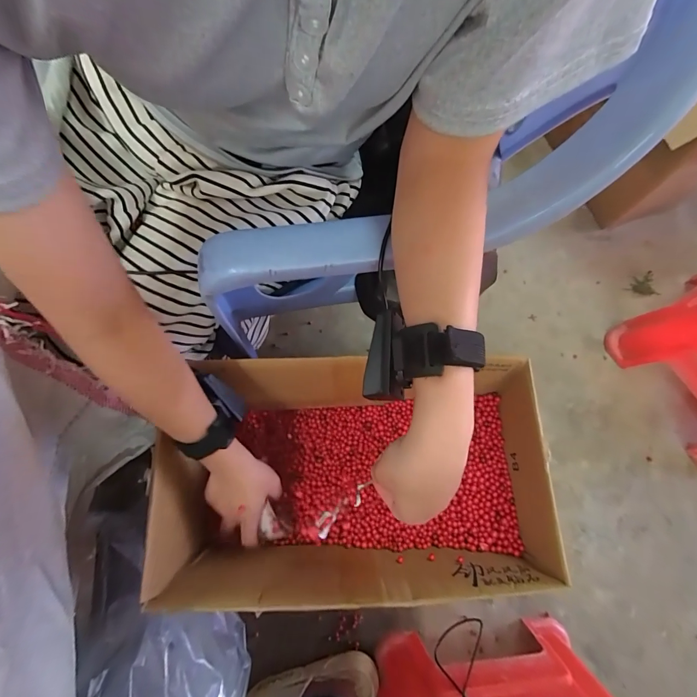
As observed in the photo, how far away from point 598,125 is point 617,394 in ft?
2.766

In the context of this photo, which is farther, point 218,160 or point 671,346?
point 671,346

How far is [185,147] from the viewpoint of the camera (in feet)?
1.235

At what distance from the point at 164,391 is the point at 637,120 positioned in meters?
0.414

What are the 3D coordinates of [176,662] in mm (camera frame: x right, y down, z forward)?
(-271, 495, 560)

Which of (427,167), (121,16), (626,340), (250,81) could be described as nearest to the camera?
(121,16)

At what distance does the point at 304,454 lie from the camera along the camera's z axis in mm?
527

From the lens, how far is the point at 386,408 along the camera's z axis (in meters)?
0.524

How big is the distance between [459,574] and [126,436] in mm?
429

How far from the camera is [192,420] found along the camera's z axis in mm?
343

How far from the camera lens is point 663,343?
79.1cm

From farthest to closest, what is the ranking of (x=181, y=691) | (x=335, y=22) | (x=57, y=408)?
(x=181, y=691) → (x=57, y=408) → (x=335, y=22)

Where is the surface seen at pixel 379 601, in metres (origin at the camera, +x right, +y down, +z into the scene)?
(0.033, 0.262, 0.368)

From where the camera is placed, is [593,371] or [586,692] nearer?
[586,692]

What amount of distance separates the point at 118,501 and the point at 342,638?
0.521 meters

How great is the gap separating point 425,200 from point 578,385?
84.2 cm

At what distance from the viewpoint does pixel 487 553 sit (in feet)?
1.428

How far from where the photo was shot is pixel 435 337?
224 mm

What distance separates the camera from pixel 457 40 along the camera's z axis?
178 millimetres

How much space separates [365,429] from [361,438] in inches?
0.56

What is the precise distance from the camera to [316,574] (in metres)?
0.412

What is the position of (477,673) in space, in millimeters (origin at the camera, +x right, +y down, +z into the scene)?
(215, 539, 590)

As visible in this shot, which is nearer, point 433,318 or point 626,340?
point 433,318
